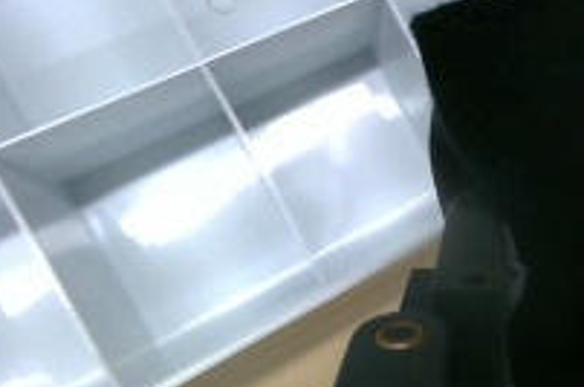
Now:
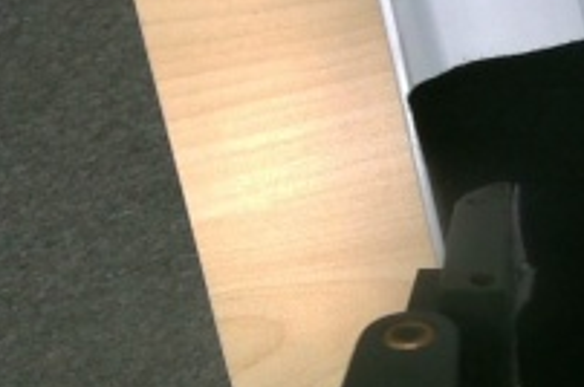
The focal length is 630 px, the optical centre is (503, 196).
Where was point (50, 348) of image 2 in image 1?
out of view
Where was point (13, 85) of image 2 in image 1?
out of view
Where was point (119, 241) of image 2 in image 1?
out of view
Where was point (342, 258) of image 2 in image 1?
out of view
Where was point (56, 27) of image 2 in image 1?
out of view
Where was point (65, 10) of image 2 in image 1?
out of view
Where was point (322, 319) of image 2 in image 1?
out of view
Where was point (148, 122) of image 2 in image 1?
out of view
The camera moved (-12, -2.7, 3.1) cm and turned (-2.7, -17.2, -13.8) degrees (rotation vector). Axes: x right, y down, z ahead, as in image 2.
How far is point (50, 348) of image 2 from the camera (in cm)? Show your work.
Match in image 1: out of view, so can't triangulate
Depth ~ 82.8 cm
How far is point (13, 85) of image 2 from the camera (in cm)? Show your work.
Match in image 1: out of view, so can't triangulate
Depth ~ 82.6 cm
